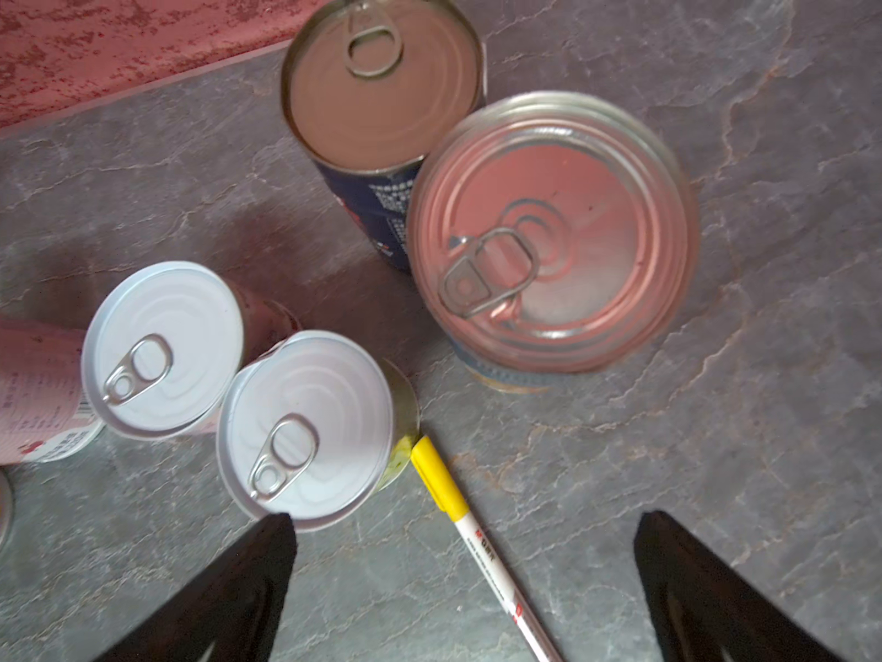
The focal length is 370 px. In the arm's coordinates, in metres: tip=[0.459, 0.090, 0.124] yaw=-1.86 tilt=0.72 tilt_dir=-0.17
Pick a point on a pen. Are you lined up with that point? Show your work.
Pen: at (426, 460)
Spot straight below the gripper: (481, 479)
Offset right in the picture ≈ -0.029 m
Offset up in the picture ≈ 0.009 m
Picture right, in the arm's axes = (cos(yaw), sin(yaw)) = (cos(-1.86), sin(-1.86)) = (-0.285, -0.958)
Picture up, in the arm's axes = (-sin(yaw), cos(yaw)) = (0.958, -0.285)
Move = offset right · picture right + offset up · picture up = -0.029 · (-0.285, -0.958) + 0.009 · (0.958, -0.285) = (0.017, 0.025) m
Goal = tip + move = (0.459, 0.090) + (0.017, 0.025) = (0.476, 0.115) m
Length of the move = √(0.017² + 0.025²) = 0.030 m
Lined up (within 0.02 m)? 0.030 ≥ 0.02, so no
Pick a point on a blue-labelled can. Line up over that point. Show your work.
Blue-labelled can: at (382, 70)
Spot straight below the gripper: (481, 479)
Offset right in the picture ≈ -0.029 m
Offset up in the picture ≈ 0.140 m
Picture right, in the arm's axes = (cos(yaw), sin(yaw)) = (cos(-1.86), sin(-1.86)) = (-0.285, -0.958)
Picture up, in the arm's axes = (-sin(yaw), cos(yaw)) = (0.958, -0.285)
Move = offset right · picture right + offset up · picture up = -0.029 · (-0.285, -0.958) + 0.140 · (0.958, -0.285) = (0.142, -0.012) m
Goal = tip + move = (0.459, 0.090) + (0.142, -0.012) = (0.601, 0.078) m
Length of the move = √(0.142² + (-0.012)²) = 0.143 m
Lined up to begin with (within 0.02 m)? 0.143 ≥ 0.02, so no
